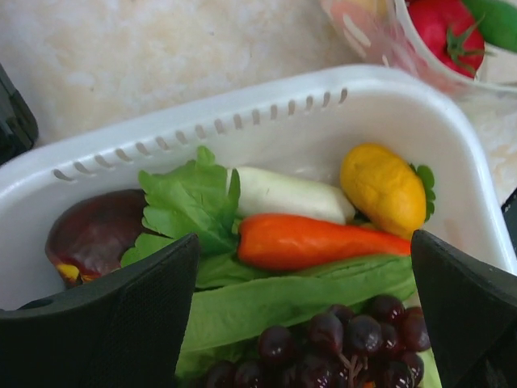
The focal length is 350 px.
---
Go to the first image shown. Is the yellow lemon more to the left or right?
right
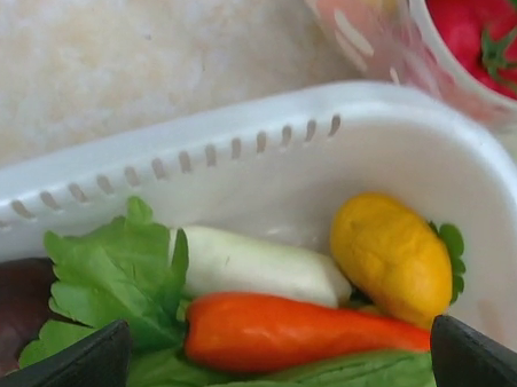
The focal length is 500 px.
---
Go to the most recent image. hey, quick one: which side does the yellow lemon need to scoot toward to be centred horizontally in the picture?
left
